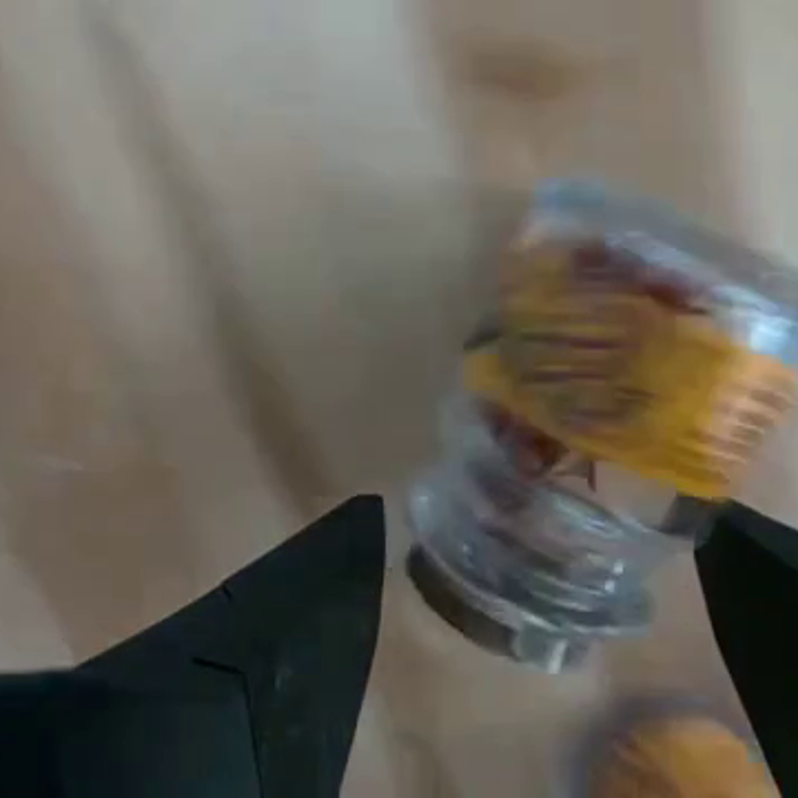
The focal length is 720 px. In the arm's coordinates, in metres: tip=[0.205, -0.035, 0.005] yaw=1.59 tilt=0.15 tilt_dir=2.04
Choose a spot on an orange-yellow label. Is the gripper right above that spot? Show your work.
Orange-yellow label: pixel (612, 366)
Going straight down, the gripper lands at: (546, 526)
Offset right in the picture ≈ 0.006 m
Offset up in the picture ≈ 0.028 m
Picture right, in the arm's axes = (cos(yaw), sin(yaw)) = (cos(1.59), sin(1.59)) = (-0.019, 1.000)
Picture up, in the arm's axes = (-sin(yaw), cos(yaw)) = (-1.000, -0.019)
Move = offset right · picture right + offset up · picture up = 0.006 · (-0.019, 1.000) + 0.028 · (-1.000, -0.019) = (-0.028, 0.005) m
New position = tip + move = (0.205, -0.035) + (-0.028, 0.005) = (0.177, -0.030) m
Distance to move = √((-0.028)² + 0.005²) = 0.028 m
Lined up (within 0.02 m)? 0.028 ≥ 0.02, so no
